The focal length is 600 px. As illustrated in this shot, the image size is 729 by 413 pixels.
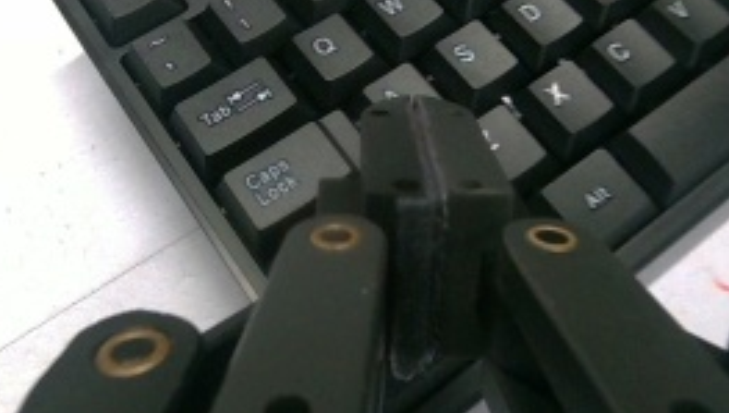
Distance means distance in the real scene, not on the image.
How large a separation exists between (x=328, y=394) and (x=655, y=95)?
0.356 feet

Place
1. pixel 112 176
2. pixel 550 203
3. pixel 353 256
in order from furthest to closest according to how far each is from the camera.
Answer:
1. pixel 112 176
2. pixel 550 203
3. pixel 353 256

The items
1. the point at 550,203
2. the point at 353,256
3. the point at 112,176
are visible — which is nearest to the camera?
the point at 353,256

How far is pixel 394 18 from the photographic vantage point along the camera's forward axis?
0.129m

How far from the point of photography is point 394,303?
0.267 ft

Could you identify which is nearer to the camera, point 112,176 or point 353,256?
point 353,256

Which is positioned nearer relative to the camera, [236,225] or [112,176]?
[236,225]

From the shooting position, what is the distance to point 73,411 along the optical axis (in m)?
0.052

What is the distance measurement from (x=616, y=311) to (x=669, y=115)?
0.078m

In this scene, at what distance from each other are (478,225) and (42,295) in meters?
0.097

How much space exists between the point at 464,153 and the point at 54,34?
12.3 centimetres

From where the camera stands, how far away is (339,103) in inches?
4.96

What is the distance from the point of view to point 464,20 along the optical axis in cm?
13.4

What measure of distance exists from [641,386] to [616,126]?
8.8 cm

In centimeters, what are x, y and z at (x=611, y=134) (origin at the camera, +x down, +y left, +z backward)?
(-1.5, -5.2, -12.7)

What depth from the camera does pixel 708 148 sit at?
0.396 feet

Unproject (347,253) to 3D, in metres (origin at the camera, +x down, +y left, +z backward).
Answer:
(0.006, 0.002, -0.071)

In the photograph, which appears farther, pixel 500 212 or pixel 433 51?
pixel 433 51

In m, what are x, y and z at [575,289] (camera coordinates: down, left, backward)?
(0.009, -0.023, -0.065)

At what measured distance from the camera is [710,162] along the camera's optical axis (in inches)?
4.72

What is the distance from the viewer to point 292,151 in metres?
0.118

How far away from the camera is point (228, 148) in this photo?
11.8 cm
